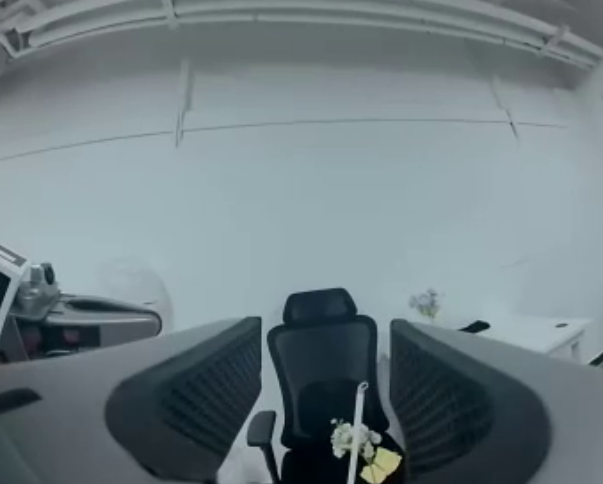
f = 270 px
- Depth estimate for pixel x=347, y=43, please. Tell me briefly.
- Roughly 1.59 metres.
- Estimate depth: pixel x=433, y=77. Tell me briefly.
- I'd say 1.59 metres.
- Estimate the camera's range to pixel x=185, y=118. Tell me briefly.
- That's 1.44 metres.
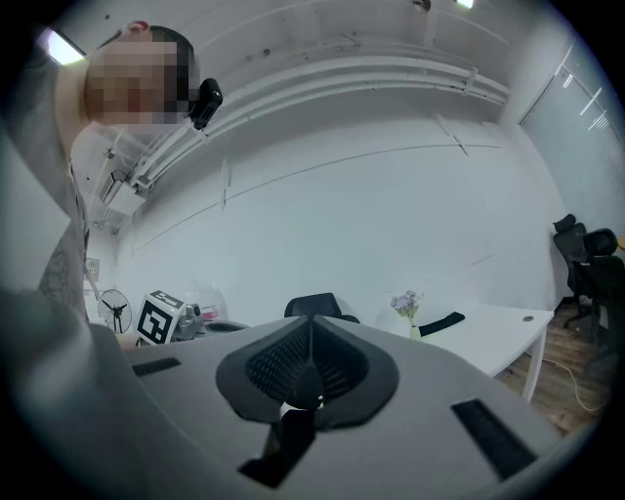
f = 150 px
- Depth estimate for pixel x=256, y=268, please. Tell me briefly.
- Roughly 1.06 metres.
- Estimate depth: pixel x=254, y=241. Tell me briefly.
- I'd say 1.10 metres.
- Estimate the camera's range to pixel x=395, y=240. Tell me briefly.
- That's 0.89 metres.
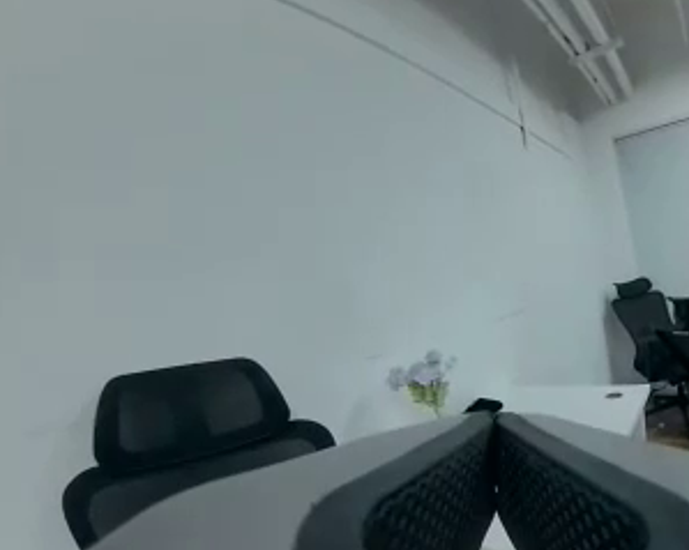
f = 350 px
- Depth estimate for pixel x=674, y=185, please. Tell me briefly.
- Roughly 1.77 metres.
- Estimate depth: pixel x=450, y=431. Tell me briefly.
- I'd say 0.10 metres.
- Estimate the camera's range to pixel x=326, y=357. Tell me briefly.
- That's 0.90 metres.
